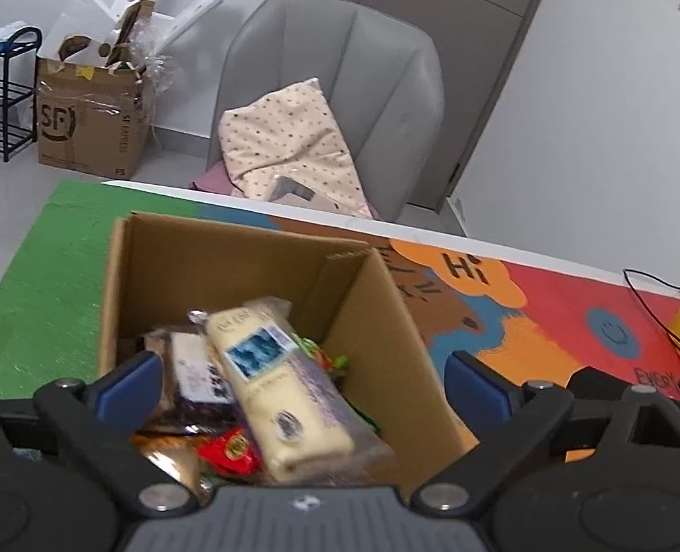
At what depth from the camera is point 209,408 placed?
24.6 centimetres

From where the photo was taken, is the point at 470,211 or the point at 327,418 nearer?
the point at 327,418

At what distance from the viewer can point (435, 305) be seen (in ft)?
1.502

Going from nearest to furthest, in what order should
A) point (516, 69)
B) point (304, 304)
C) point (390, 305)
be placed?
point (390, 305) → point (304, 304) → point (516, 69)

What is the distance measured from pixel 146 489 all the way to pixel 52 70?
1.727 metres

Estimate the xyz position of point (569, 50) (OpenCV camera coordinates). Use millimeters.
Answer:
(867, -812, 1484)

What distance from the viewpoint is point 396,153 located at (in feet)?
3.278

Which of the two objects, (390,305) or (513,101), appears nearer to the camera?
(390,305)

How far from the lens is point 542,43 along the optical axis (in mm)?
1635

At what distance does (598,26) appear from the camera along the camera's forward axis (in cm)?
132.0

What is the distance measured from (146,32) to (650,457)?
1750 mm

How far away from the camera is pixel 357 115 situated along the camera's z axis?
102.0cm

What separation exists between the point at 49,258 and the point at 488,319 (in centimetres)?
41.0

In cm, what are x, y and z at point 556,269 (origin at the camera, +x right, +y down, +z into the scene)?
(29.7, -0.5, 60.9)

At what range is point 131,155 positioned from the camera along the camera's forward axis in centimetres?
161.7

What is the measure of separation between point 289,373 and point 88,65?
5.141 ft

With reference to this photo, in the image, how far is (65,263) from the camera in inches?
13.20
